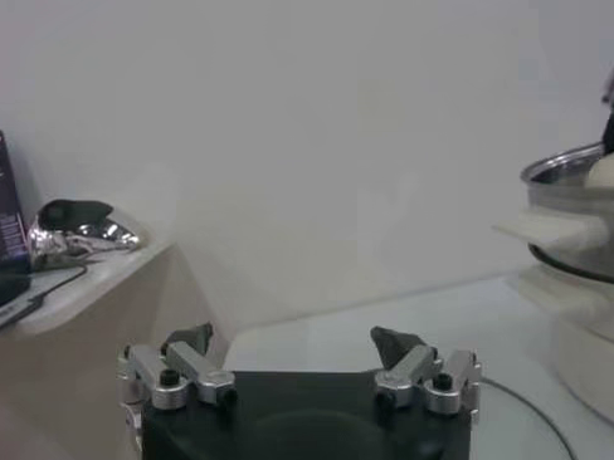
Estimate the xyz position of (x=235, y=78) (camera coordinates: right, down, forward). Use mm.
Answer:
(-115, -244, 660)

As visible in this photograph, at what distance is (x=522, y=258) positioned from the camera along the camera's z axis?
0.715 meters

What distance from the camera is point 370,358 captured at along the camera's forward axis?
1.887 ft

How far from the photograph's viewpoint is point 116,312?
756 millimetres

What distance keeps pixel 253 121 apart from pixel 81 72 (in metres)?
0.300

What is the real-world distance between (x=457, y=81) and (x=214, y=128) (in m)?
0.391

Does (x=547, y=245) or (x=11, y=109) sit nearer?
(x=547, y=245)

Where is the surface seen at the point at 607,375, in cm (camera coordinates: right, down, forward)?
(25.0, 12.1, 35.9)

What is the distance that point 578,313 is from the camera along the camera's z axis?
13.31 inches

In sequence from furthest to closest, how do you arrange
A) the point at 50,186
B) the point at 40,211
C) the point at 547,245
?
the point at 50,186 > the point at 40,211 > the point at 547,245

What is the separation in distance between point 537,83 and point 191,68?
1.771ft

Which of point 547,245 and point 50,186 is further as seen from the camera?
point 50,186

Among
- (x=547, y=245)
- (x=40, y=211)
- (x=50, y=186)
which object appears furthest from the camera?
(x=50, y=186)

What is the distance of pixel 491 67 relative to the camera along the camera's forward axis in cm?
65.0

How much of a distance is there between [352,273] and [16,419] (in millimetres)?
754

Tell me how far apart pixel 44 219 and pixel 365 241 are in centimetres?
52.7

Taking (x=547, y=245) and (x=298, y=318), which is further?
(x=298, y=318)

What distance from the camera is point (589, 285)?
13.23 inches

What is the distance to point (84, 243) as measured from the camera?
0.643 m

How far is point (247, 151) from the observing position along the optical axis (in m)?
0.686

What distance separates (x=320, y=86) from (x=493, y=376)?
0.474 metres

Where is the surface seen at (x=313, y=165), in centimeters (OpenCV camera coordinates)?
(1.0, -10.7, 68.9)

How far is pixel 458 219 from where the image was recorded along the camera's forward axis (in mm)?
703
